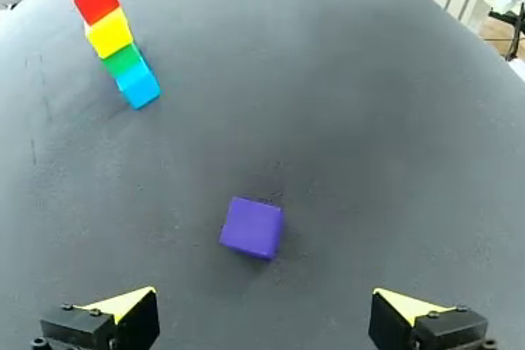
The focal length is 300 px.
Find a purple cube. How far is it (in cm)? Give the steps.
Position in the image: (254, 224)
Edge pixels: (225, 218), (278, 235)
Apparent size = sqrt((278 - 225)**2 + (235 - 218)**2) = 56 px
Actual size ~ 3.3 cm
Distance from the camera = focal length * actual size / apparent size = 300 * 3.3 / 56 = 17.7 cm
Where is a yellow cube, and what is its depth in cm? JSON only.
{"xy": [107, 35], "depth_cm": 18.5}
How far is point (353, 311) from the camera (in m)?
0.17
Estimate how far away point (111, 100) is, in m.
0.26
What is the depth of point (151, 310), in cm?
9.7
